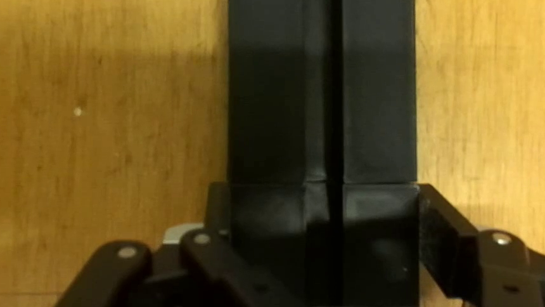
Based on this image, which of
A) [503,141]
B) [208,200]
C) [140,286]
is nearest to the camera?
[140,286]

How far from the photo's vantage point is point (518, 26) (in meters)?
0.182

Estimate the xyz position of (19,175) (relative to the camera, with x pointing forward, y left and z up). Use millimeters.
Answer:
(159, 90, -8)

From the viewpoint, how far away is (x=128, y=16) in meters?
0.163

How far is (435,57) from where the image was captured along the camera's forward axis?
0.583 ft

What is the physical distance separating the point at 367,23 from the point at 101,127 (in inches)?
3.88

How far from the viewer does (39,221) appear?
0.525 feet

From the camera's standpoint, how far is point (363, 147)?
0.153 meters

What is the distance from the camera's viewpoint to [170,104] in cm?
16.5

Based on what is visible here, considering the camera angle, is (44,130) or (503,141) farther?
(503,141)

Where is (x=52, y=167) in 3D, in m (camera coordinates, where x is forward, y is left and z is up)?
(0.160, 0.078, -0.005)

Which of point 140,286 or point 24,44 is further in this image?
point 24,44

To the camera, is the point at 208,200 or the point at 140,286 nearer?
the point at 140,286

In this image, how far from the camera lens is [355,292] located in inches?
5.96

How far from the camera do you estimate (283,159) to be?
15.1 cm

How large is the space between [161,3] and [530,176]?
15.1 cm

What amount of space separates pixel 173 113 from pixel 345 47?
0.209 feet

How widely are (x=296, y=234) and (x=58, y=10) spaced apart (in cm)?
11.4

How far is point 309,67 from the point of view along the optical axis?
15.7 centimetres

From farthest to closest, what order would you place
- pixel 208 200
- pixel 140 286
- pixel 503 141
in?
1. pixel 503 141
2. pixel 208 200
3. pixel 140 286

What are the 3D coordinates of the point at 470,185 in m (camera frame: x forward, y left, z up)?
(0.180, -0.073, -0.012)

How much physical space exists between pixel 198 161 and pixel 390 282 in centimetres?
7.6

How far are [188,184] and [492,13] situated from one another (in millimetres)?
130
